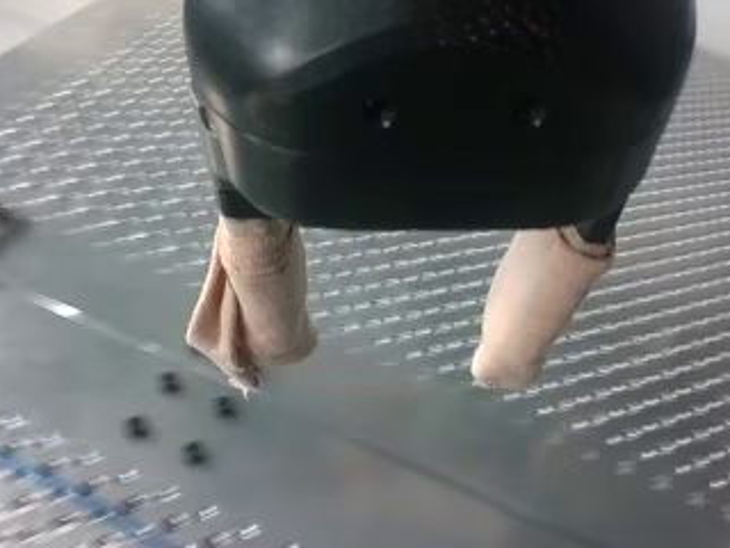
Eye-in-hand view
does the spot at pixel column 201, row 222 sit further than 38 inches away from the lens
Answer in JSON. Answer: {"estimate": false}
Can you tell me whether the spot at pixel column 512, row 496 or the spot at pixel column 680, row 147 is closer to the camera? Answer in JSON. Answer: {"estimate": "spot at pixel column 512, row 496"}
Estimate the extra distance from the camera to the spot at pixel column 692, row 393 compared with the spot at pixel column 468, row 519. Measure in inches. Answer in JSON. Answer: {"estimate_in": 3.8}
